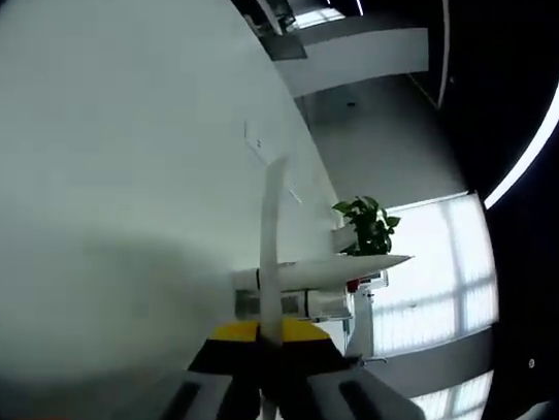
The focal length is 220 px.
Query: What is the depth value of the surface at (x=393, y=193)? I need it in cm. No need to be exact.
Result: Approx. 241cm.
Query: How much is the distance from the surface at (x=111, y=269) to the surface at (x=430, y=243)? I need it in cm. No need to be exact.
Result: Approx. 278cm.
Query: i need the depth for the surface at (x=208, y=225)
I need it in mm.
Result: Approx. 214mm.
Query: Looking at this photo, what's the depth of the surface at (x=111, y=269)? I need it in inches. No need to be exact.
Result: Approx. 4in.
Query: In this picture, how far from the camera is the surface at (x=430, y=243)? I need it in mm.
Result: Approx. 2101mm.
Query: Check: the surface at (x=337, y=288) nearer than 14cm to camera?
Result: No.
